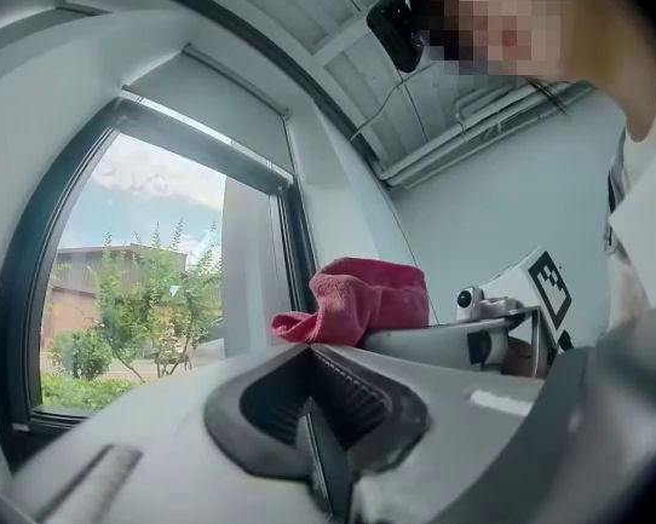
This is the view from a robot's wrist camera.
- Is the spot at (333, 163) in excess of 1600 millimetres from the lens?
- No
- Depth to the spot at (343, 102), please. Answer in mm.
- 1124 millimetres
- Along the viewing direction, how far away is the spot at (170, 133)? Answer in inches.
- 14.5 inches
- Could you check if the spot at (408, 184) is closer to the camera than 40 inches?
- No
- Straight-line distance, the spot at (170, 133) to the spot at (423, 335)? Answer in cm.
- 75.4 centimetres
